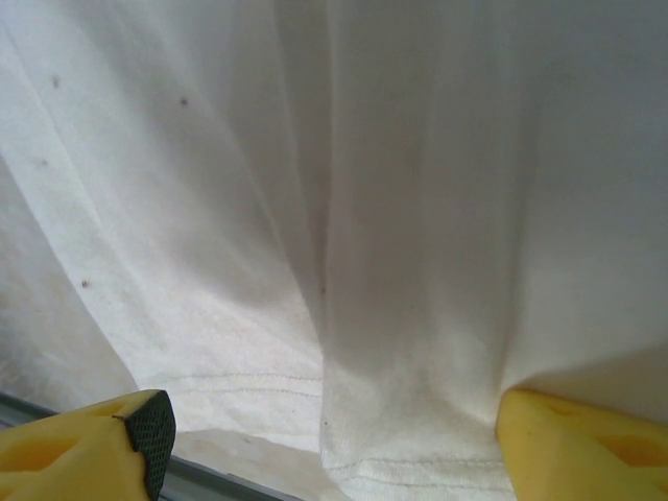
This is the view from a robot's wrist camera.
range delta the spot at (44, 97) minus the spot at (644, 51): 7.0 cm
the cream t-shirt near (365, 187) camera distance: 8.4 cm
the spot at (420, 20)/the spot at (301, 336) farther from lens: The spot at (301, 336)
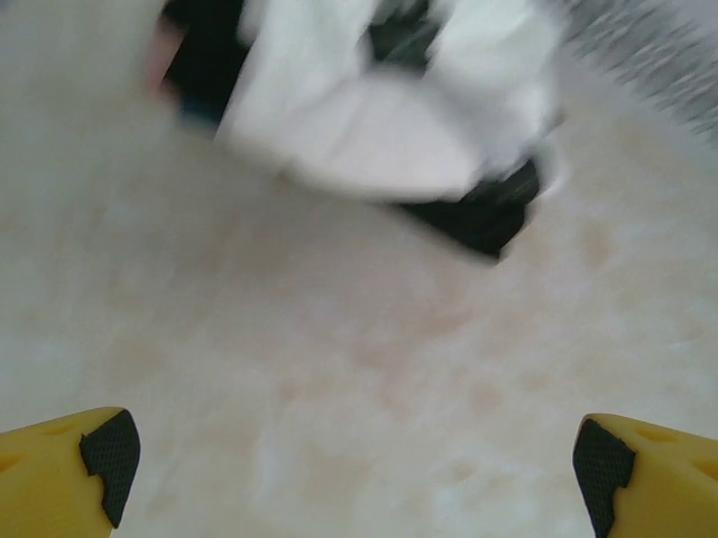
the spot at (236, 407) camera distance: 23.7 cm
the cream shirt near (381, 124)/the spot at (60, 456) farther from lens: The cream shirt near (381, 124)
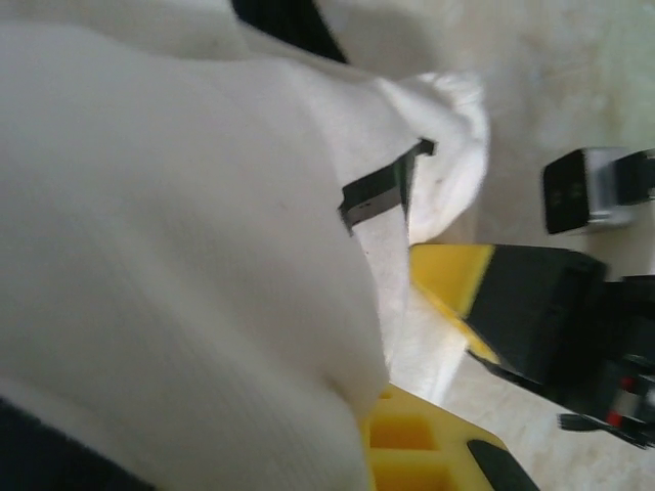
the spot at (332, 49) camera distance: 19.4 cm
the spot at (627, 132)/the spot at (614, 283) farther from lens: The spot at (627, 132)
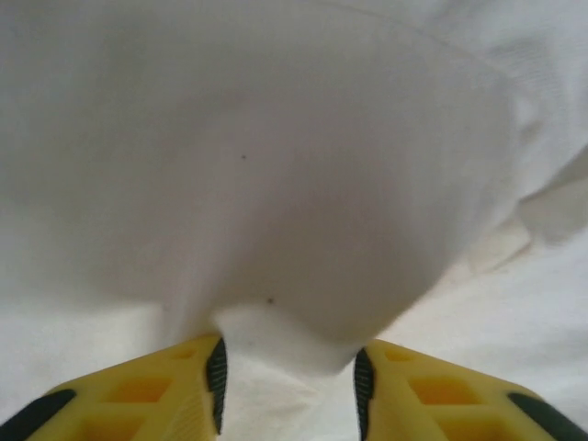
the cream t-shirt near (276, 184) camera distance: 9.4 cm
the spot at (568, 378)/the spot at (127, 179) farther from lens: The spot at (568, 378)
